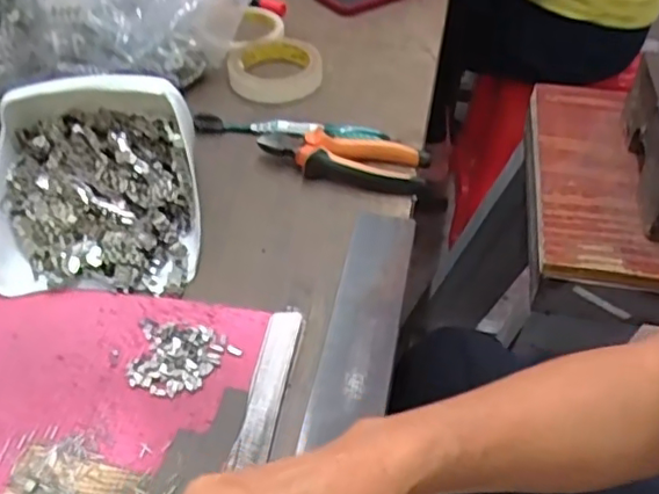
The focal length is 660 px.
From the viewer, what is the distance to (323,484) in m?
0.292

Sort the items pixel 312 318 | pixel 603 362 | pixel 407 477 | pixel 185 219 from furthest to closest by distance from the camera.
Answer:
pixel 185 219 > pixel 312 318 > pixel 603 362 > pixel 407 477

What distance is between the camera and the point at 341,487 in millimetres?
292

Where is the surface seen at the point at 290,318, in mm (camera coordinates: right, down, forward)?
(-27, 50, 467)

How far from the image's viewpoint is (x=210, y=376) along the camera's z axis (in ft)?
1.414

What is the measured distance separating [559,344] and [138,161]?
426 millimetres

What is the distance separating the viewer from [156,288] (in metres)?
0.497

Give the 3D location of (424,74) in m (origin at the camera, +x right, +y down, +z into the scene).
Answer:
(0.104, -0.190, 0.726)

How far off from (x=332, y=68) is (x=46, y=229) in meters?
0.370

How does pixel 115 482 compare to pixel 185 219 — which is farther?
pixel 185 219

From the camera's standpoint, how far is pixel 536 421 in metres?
0.334

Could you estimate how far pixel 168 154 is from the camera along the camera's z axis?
1.883ft

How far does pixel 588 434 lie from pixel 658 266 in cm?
28.5

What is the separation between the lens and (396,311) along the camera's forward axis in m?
0.478

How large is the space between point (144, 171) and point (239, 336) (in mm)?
169

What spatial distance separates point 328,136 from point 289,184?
0.192 feet

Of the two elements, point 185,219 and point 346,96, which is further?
point 346,96

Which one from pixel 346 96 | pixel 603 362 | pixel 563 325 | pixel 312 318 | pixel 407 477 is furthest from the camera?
pixel 346 96

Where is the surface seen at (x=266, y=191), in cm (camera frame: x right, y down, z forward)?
(-5.5, -4.8, 58.3)

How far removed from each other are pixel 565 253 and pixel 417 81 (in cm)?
25.9

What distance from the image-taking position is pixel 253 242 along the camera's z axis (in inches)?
21.17

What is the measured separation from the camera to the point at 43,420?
1.355ft
